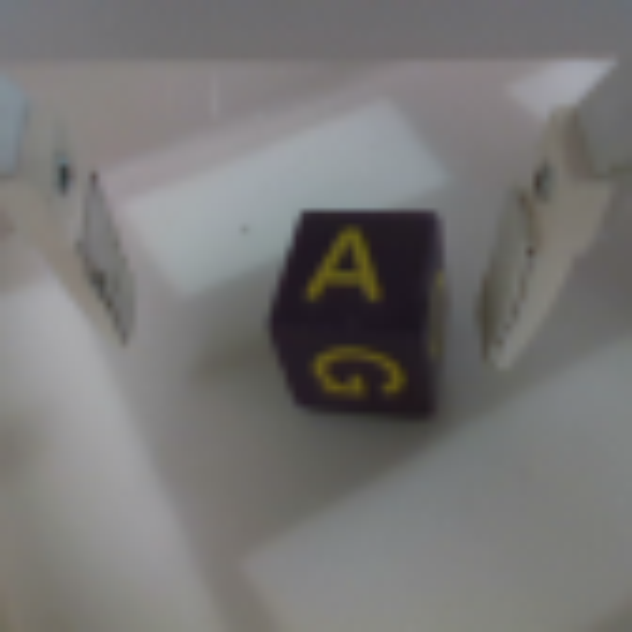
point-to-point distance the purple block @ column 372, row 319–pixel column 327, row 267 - 0.016m
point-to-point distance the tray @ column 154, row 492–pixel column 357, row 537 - 0.043m
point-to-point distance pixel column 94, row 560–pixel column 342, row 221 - 0.082m
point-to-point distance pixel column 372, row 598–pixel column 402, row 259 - 0.062m
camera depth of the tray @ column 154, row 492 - 0.162m
